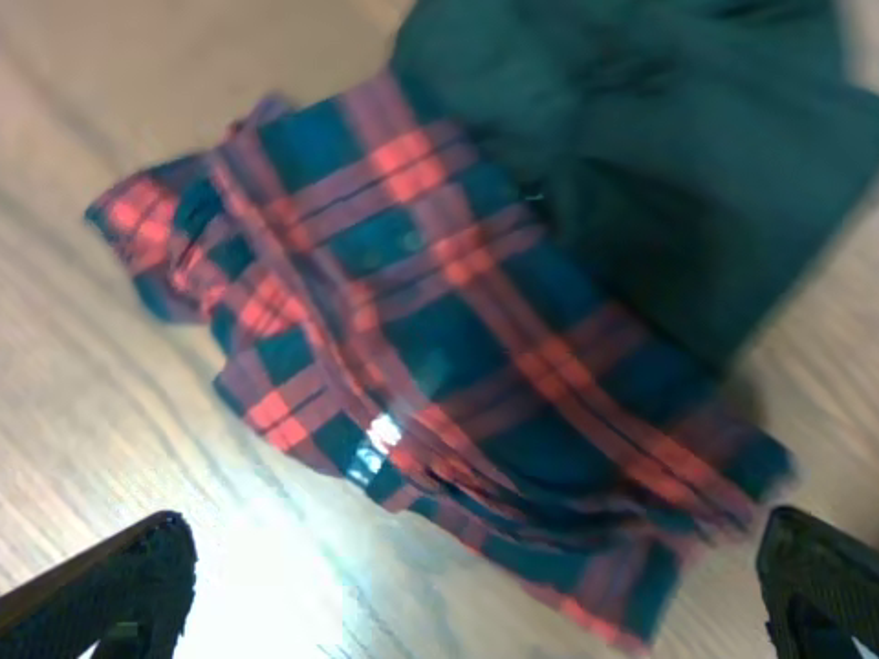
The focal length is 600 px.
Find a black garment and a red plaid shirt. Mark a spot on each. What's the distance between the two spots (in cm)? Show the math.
Black garment: pixel (682, 129), depth ≈ 32.4 cm
Red plaid shirt: pixel (336, 237), depth ≈ 30.0 cm
Offset in the image plane ≈ 19.4 cm
Depth offset = 32.4 − 30.0 = 2.4 cm
Total distance = √(offset in the image plane² + depth offset²) = √(19.4² + 2.4²) = 19.5 cm
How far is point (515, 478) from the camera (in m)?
0.29
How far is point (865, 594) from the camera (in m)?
0.07
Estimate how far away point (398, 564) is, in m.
0.32
